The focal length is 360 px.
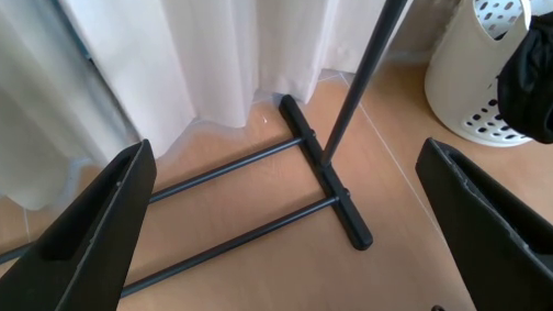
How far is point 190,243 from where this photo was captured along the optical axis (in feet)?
2.496

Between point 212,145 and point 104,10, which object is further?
point 212,145

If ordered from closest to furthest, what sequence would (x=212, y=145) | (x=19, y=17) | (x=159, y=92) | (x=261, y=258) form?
(x=19, y=17) < (x=159, y=92) < (x=261, y=258) < (x=212, y=145)

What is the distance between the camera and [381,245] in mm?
789

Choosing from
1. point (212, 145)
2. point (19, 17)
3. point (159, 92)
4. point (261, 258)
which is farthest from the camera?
point (212, 145)

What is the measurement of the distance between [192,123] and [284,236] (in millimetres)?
356

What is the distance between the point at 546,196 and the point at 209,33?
0.858m

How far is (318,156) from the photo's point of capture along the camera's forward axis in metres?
0.837

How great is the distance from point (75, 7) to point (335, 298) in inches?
26.37

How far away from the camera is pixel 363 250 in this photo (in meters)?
0.779

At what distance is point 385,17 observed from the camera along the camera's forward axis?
0.433 metres

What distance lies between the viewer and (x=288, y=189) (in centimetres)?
83.2

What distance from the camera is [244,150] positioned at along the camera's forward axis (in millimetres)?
872

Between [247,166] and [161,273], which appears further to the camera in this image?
[247,166]

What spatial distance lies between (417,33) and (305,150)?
426 mm

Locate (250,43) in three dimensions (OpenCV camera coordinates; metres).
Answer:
(-0.051, -0.215, 0.695)

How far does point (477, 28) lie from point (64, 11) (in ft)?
2.297

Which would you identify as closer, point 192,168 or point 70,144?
point 70,144

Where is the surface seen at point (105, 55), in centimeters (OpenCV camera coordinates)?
(-24.3, -14.2, 50.2)

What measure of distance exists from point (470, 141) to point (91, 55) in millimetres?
866

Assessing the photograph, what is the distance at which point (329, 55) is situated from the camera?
3.000 feet

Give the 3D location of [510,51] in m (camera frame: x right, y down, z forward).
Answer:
(0.407, -0.181, 0.644)

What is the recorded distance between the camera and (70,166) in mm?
784
